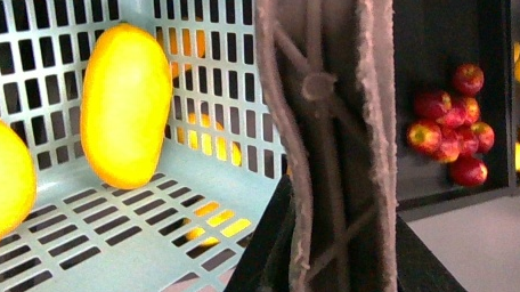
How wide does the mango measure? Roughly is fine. about 58 mm
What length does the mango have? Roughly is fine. about 108 mm
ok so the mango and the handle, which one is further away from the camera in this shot the mango
